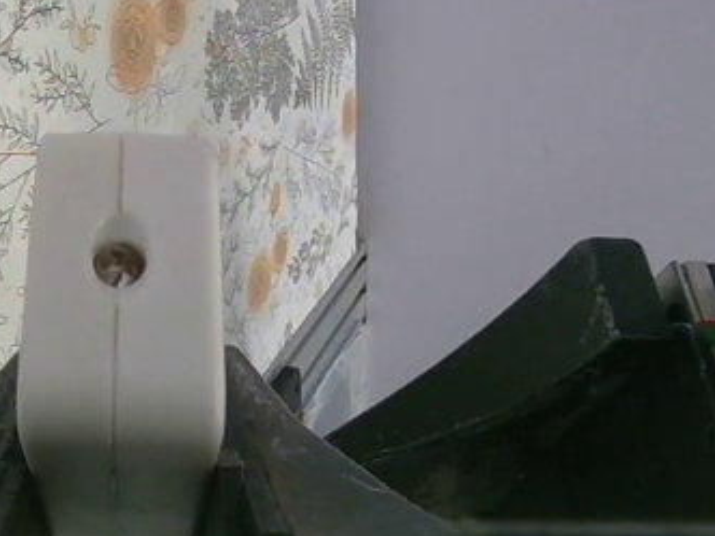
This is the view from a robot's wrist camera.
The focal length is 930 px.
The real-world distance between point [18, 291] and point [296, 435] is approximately 24.7 cm.
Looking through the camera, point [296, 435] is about 10.5 cm away.
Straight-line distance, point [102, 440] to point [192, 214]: 2.6 cm.
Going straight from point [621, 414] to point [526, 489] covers 3.6 cm.
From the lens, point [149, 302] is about 9.4 cm away.
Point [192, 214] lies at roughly 9.8 cm from the camera.
